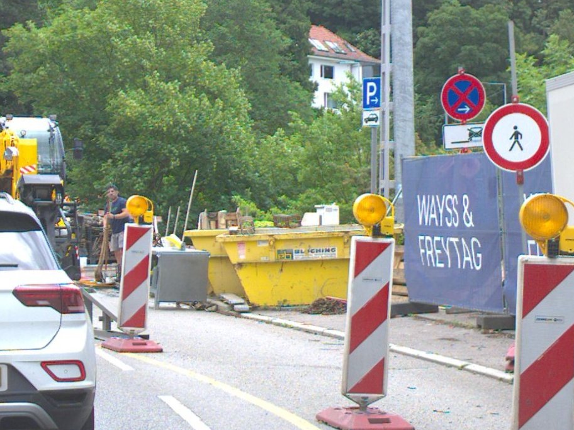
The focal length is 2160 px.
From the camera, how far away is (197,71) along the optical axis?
7500 cm

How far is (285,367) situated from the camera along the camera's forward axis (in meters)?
19.7

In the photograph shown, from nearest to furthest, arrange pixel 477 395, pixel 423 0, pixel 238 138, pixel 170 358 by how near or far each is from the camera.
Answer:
pixel 477 395, pixel 170 358, pixel 423 0, pixel 238 138

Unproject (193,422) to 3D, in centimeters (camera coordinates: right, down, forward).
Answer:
(-64, 141, 1469)

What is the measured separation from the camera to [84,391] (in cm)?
1098

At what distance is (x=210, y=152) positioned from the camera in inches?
2828

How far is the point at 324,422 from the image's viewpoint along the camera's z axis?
1466cm

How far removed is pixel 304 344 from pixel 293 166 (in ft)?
164

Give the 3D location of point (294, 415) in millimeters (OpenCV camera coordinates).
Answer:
(50, 1406, 15225)

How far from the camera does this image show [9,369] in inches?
422

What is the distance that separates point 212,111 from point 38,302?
6025 centimetres

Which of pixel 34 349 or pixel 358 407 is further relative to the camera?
pixel 358 407

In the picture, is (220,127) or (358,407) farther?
(220,127)

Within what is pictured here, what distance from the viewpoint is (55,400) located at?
35.5 feet

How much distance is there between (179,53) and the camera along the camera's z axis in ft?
240

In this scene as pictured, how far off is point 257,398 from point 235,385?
3.83 feet

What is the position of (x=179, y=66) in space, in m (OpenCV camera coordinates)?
(-3.73, -5.12, 74.68)

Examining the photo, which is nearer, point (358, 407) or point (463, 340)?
point (358, 407)

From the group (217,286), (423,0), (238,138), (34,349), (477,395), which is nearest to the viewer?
(34,349)

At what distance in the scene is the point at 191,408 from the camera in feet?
51.3

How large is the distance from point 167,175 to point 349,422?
57.1m

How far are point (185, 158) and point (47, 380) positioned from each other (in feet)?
214

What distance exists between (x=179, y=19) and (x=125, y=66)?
2.57m
